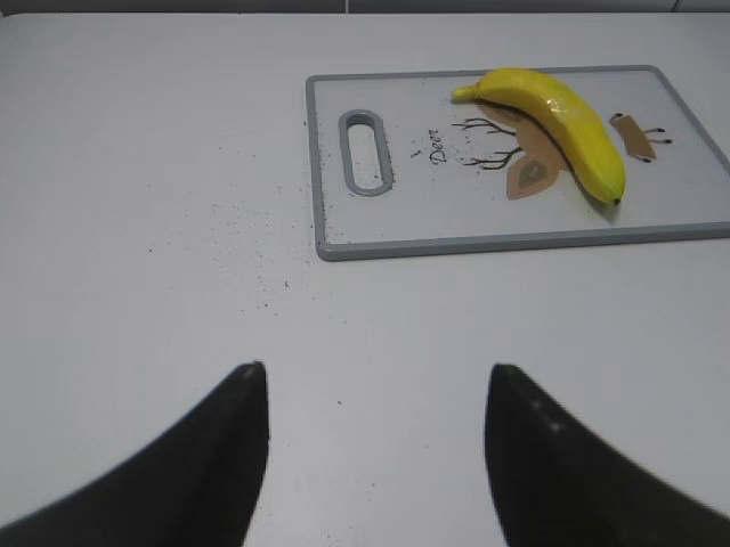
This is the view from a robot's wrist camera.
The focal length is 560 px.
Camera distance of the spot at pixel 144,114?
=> 52cm
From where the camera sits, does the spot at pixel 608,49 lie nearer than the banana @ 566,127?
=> no
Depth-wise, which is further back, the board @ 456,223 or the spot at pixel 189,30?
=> the spot at pixel 189,30
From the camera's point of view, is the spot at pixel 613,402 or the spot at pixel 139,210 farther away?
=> the spot at pixel 139,210
